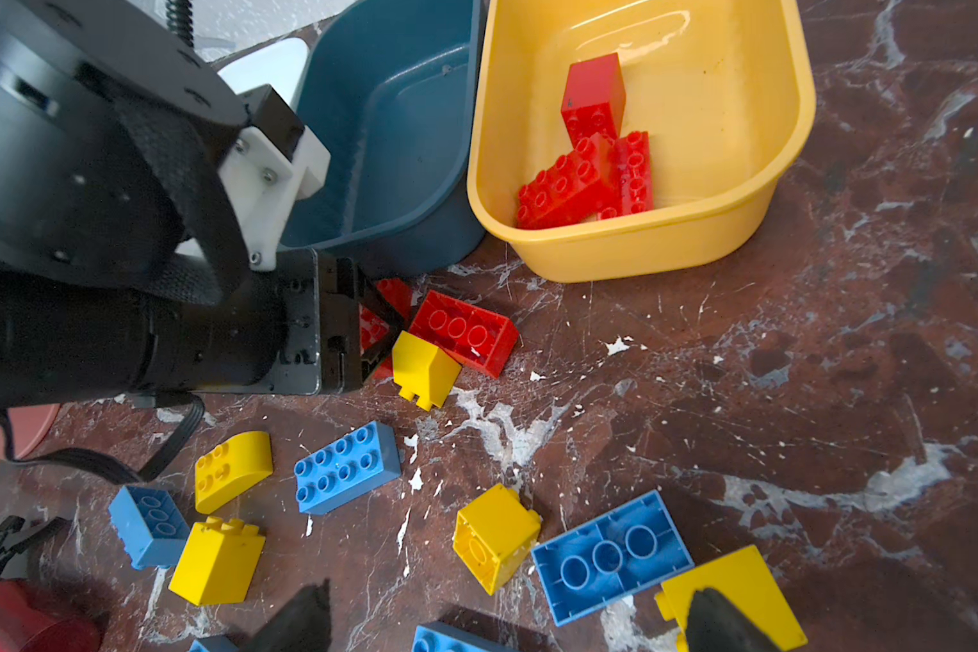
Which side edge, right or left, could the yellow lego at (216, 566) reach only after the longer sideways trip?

right

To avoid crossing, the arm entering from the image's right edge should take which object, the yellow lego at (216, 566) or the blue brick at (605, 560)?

the blue brick

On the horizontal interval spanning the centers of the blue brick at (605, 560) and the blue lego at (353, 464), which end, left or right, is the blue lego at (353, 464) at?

left

